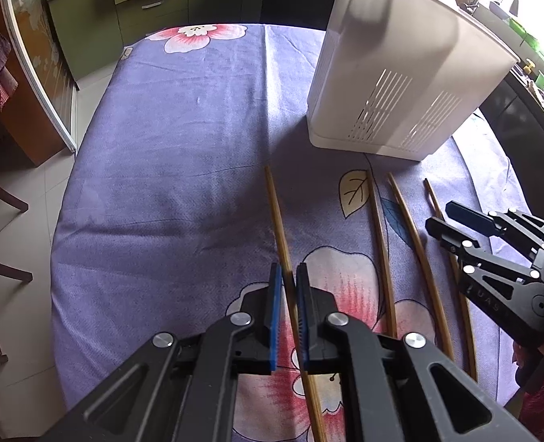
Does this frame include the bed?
no
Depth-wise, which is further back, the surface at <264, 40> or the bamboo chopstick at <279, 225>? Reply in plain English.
Comparing the bamboo chopstick at <279, 225> and the surface at <264, 40>, the more distant object is the surface at <264, 40>.
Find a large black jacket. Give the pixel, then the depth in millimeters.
I don't see a large black jacket.
